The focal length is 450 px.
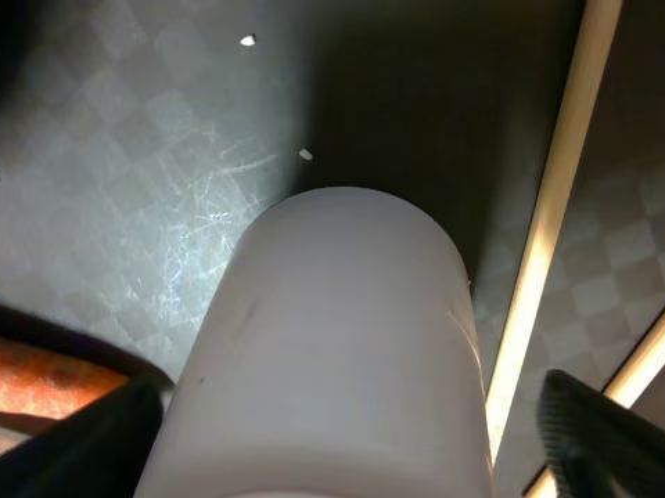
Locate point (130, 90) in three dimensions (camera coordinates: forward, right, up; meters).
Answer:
(0.122, -0.055, 0.043)

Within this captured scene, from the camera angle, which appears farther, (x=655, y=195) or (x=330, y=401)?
(x=655, y=195)

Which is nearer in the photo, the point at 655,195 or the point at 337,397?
the point at 337,397

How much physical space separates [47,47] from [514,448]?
193 mm

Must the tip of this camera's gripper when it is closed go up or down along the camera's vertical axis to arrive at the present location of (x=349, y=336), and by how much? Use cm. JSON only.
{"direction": "up", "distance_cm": 1.9}

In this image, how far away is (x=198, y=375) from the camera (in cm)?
8.5

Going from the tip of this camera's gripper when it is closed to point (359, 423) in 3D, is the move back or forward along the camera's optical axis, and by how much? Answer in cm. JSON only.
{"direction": "back", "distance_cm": 2.9}

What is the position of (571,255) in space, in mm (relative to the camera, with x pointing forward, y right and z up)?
(129, 70, -2)

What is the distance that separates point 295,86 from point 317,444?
90 mm

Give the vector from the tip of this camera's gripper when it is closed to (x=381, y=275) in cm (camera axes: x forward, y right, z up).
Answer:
(0.3, 0.9, 2.9)

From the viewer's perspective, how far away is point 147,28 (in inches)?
4.56

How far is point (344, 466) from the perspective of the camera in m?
0.061

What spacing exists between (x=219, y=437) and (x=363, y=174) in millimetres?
80

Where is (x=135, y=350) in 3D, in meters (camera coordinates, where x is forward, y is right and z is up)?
(0.157, -0.068, -0.035)

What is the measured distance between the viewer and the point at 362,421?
0.067 metres

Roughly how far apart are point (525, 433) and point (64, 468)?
0.472ft

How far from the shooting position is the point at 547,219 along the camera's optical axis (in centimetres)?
12.5

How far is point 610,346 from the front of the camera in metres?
0.140

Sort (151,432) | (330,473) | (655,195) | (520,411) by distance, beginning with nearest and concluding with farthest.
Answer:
(330,473), (151,432), (655,195), (520,411)

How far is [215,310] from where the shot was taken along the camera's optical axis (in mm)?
105

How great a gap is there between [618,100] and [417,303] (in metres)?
0.076

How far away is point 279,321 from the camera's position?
86 mm

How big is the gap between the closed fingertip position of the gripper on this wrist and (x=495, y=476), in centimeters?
10.4

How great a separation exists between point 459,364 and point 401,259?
2.8 cm

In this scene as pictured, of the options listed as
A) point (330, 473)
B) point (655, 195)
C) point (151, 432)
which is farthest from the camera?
point (655, 195)

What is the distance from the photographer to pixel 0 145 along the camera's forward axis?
0.132m

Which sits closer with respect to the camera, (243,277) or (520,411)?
(243,277)
